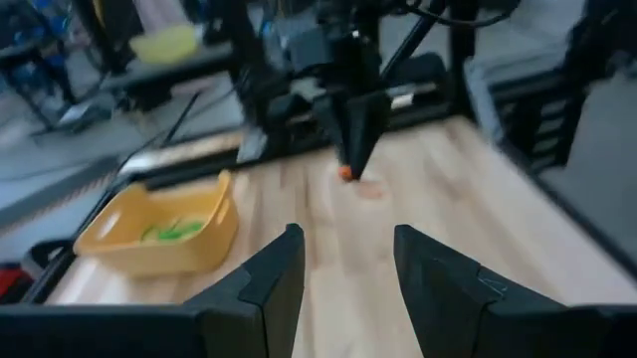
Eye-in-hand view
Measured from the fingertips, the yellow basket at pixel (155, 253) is 38.0 centimeters away.
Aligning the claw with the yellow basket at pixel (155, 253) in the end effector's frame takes 22.3 centimeters left and 17.0 centimeters down.
